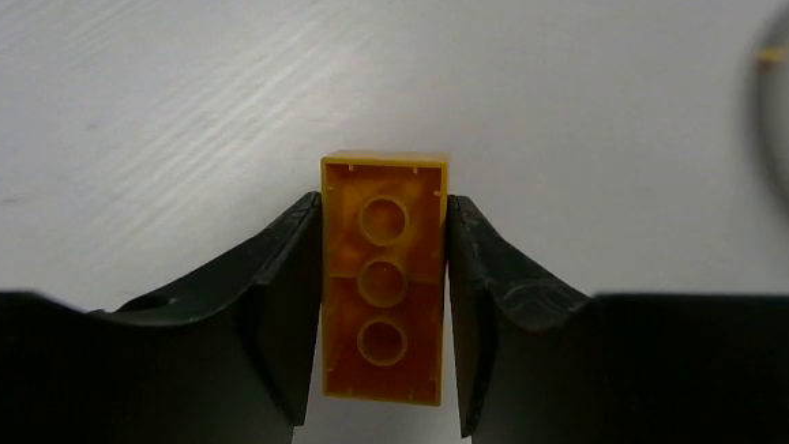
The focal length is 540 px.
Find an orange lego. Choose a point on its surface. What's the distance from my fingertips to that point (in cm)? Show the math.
Where the fingertips would meet: at (387, 205), depth ≈ 14.9 cm
Orange lego: at (383, 283), depth ≈ 13.3 cm
Ahead = object depth - fingertip depth = 13.3 - 14.9 = -1.6 cm
Right of the fingertips ≈ 0.0 cm
Down from the fingertips ≈ 1.8 cm
Total distance = √(ahead² + right² + down²) = √((-1.6)² + 0.0² + 1.8²) = 2.4 cm
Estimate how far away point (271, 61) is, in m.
0.196
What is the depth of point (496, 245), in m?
0.103
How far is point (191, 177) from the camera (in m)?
0.188
